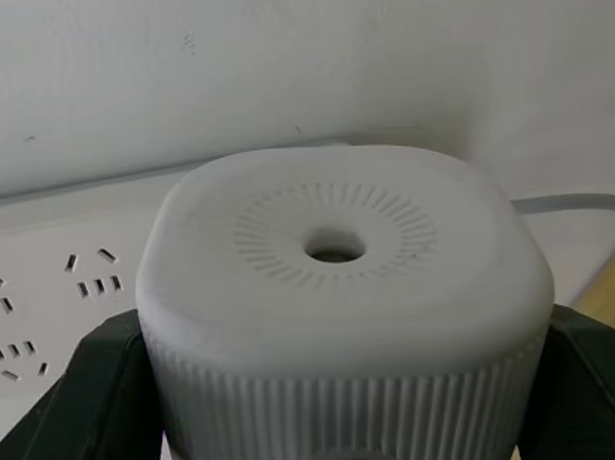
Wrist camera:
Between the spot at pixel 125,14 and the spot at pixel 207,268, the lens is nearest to the spot at pixel 207,268.
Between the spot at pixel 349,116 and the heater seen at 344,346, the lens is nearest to the heater seen at 344,346.
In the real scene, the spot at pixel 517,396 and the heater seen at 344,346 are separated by 2.6 cm, point to point.
